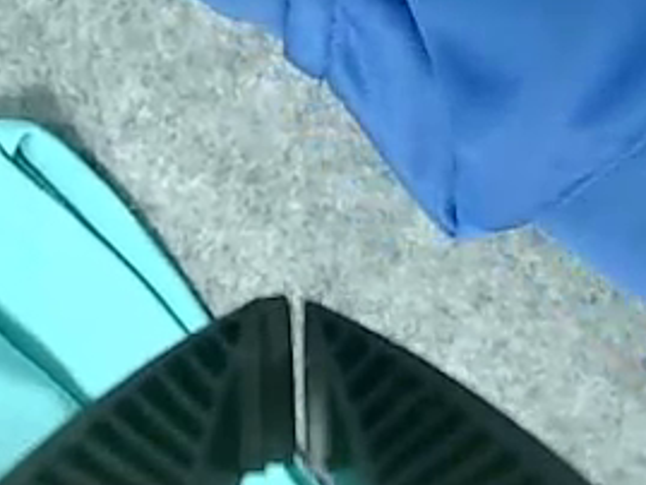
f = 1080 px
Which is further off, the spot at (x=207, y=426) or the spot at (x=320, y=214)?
the spot at (x=320, y=214)
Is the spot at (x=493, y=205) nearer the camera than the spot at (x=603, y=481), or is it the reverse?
the spot at (x=493, y=205)
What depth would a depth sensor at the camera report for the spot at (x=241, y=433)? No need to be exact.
12cm
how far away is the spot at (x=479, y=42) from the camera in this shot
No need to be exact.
18cm
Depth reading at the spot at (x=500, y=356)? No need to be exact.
22cm
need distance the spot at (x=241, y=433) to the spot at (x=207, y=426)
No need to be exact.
1cm
